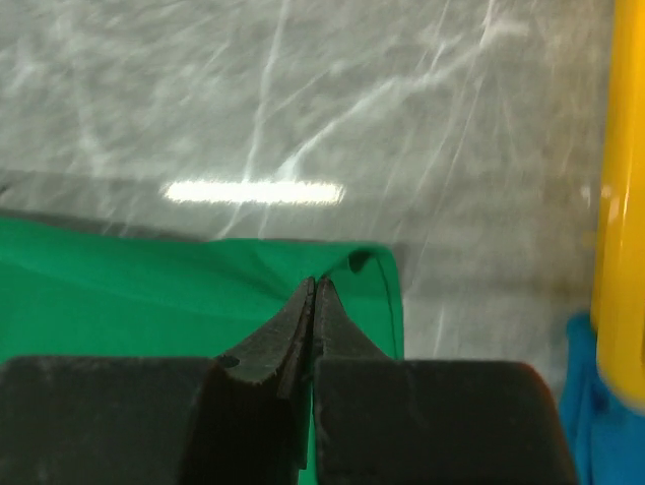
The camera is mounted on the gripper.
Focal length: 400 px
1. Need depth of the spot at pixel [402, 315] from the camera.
23.4 centimeters.
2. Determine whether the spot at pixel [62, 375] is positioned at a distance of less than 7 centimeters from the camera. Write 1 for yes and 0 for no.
1
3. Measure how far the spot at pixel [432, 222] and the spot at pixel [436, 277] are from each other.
3.1 centimeters.
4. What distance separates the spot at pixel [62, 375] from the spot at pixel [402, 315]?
21.4 centimeters.
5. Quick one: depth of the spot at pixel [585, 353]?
19.3 centimeters.
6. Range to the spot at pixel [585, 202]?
20.4 centimeters.
